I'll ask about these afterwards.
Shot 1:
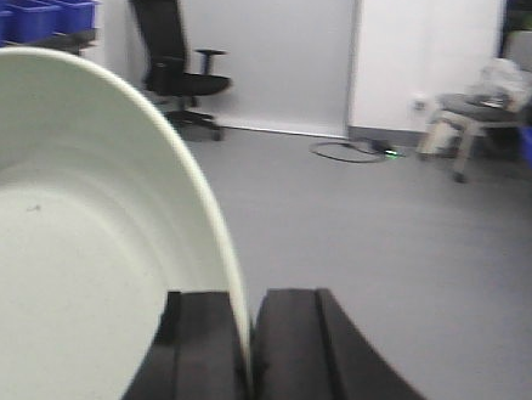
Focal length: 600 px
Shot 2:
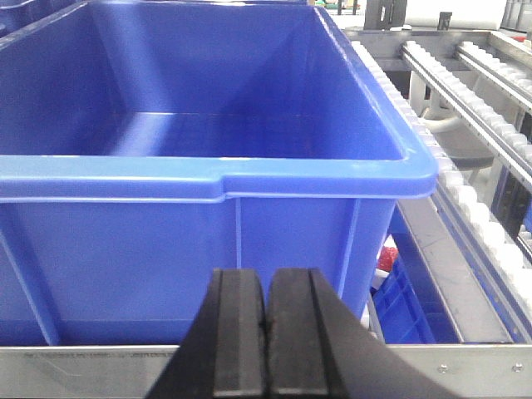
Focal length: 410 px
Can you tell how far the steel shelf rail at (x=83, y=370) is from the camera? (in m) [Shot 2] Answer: 0.308 m
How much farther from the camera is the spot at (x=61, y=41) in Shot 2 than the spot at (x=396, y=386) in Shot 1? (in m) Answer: 0.399 m
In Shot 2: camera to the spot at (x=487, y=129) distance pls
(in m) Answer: 0.732 m
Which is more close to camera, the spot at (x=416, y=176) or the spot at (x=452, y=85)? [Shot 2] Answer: the spot at (x=416, y=176)
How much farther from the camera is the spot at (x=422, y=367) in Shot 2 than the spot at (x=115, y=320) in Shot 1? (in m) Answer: 0.129 m
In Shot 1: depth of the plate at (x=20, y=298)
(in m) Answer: 0.175 m
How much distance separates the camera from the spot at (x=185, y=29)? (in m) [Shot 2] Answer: 0.591 m
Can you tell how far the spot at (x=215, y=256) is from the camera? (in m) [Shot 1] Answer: 0.139 m
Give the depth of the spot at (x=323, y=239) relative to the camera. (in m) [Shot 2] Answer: 0.258 m
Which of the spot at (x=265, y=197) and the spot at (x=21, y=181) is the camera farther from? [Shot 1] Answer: the spot at (x=265, y=197)
